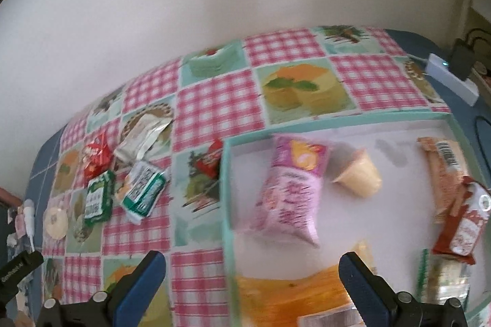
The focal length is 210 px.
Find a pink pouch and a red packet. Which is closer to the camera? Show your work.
Pink pouch: pixel (287, 192), depth ≈ 16.0 cm
Red packet: pixel (95, 155), depth ≈ 25.1 cm
Comparison: 16.0 < 25.1
Closer: pink pouch
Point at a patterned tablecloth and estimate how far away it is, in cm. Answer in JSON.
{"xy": [212, 105], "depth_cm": 26.9}
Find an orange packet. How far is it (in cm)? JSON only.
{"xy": [290, 301], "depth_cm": 12.7}
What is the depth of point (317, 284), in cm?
13.0
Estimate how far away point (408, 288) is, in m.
0.136
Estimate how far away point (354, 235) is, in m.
0.169
